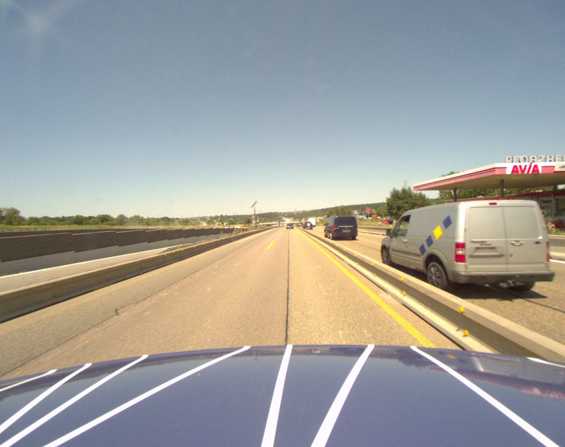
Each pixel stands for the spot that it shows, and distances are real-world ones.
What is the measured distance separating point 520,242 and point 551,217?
0.55 m

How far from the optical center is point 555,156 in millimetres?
17631

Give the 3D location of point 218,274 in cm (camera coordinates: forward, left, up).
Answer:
(808, 213, -169)

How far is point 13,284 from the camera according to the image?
22.4m

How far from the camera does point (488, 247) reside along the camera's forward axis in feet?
11.4

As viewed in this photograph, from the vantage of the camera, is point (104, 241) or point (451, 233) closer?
point (451, 233)

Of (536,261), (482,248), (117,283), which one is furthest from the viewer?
(117,283)

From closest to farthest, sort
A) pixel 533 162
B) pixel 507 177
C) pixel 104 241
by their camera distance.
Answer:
1. pixel 533 162
2. pixel 507 177
3. pixel 104 241

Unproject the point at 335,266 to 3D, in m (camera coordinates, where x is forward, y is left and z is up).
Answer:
(8.46, -1.89, -1.53)

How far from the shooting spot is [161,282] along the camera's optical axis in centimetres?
751

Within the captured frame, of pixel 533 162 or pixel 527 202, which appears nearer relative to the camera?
pixel 533 162

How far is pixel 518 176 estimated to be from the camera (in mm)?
18505

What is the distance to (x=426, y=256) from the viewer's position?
5.05 m

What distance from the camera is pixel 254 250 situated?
47.3 feet

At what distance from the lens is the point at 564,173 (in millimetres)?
17428

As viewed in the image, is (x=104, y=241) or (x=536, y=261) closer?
(x=536, y=261)

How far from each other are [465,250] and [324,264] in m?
5.34

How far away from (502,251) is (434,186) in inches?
1030

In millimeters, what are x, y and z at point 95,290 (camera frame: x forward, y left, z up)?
(6572, 4960, -1787)

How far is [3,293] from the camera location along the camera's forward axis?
18.5 metres

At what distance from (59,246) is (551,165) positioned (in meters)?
59.9

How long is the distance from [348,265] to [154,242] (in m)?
66.2

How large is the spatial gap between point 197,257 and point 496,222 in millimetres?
12462
